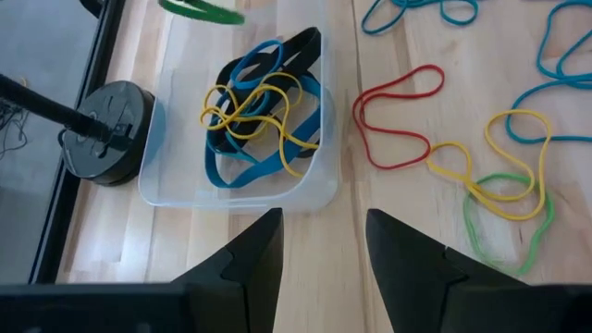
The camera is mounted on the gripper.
### Depth-wise, which is further back, the surface at column 202, row 229 or the surface at column 402, row 185?
surface at column 202, row 229

### Depth-wise, which is further back, the surface at column 317, row 99 or the surface at column 511, row 268?
surface at column 317, row 99

### Depth-wise, which is further back, the surface at column 385, row 136 or the surface at column 115, row 180?
surface at column 115, row 180

### What's the depth to the surface at column 395, row 85, in inches?
10.1

